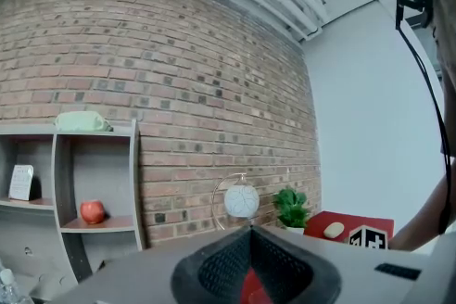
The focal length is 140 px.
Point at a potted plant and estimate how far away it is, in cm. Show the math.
Position in the image: (292, 207)
Endpoints: (276, 207), (305, 207)
Span in the image = 305 - 276 = 29 px
True span ≈ 16.3 cm
Distance = focal length · true span / span in the image = 140 · 16.3 / 29 = 78.7 cm
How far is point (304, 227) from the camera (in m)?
0.677
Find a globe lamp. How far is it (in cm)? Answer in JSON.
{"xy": [242, 198], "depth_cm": 46.9}
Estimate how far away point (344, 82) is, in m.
1.094
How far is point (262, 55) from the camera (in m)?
0.942
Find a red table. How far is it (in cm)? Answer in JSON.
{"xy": [346, 220], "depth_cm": 89.9}
